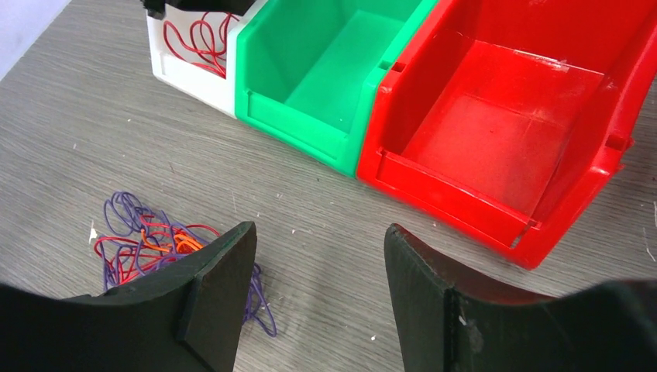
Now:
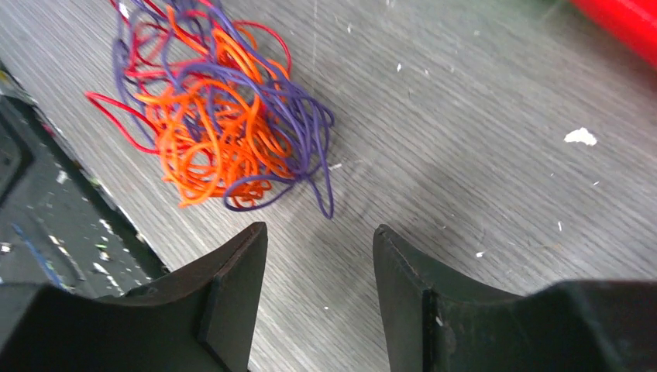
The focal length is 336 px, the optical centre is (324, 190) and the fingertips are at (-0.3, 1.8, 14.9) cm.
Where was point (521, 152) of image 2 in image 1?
[375, 264]
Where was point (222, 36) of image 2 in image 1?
[180, 236]
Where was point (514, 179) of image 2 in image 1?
[377, 281]
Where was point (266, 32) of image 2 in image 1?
[204, 228]
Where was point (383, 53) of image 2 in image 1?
[282, 224]
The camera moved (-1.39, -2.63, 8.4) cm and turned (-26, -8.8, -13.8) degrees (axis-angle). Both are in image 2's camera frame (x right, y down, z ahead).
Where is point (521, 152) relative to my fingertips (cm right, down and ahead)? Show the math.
In image 1: (375, 264)
Lens distortion: small
With the camera's turn undone = (375, 264) rotated by (26, 8.8, 13.8) degrees = (428, 127)
Parallax in x = 428 - 521 = -93 px
Pixels from centre = 428 - 324 = 104 px
Depth = (focal length * move right - pixels from centre * move ahead) / parallax = (336 * (-1.39) - 104 * 8.4) / (-93) = (-467.04 - 873.6) / (-93) = -1340.64 / (-93) = 14.4 cm
Right of the camera = (x - centre x) * depth / focal length = (521 - 324) * 14.4 / 336 = 8.4 cm
Down from the camera = (y - centre y) * depth / focal length = (152 - 190) * 14.4 / 336 = -1.6 cm
From the fingertips = (right, down, depth) - fingertips = (8.4, -1.6, 14.4) - (-0.3, 1.8, 14.9) = (8.7, -3.4, -0.5) cm
Would the fingertips close on that exact spot? no
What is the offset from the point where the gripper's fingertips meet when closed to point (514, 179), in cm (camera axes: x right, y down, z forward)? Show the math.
In image 1: (377, 281)
Lens distortion: small
With the camera's turn undone = (377, 281) rotated by (26, 8.8, 13.8) degrees = (425, 144)
Parallax in x = 425 - 514 = -89 px
Pixels from centre = 425 - 324 = 101 px
Depth = (focal length * move right - pixels from centre * move ahead) / parallax = (336 * (-1.39) - 101 * 8.4) / (-89) = (-467.04 - 848.4) / (-89) = -1315.44 / (-89) = 14.8 cm
Right of the camera = (x - centre x) * depth / focal length = (514 - 324) * 14.8 / 336 = 8.4 cm
Down from the camera = (y - centre y) * depth / focal length = (179 - 190) * 14.8 / 336 = -0.5 cm
From the fingertips = (right, down, depth) - fingertips = (8.4, -0.5, 14.8) - (-0.3, 1.8, 14.9) = (8.7, -2.3, -0.1) cm
Would the fingertips close on that exact spot? no
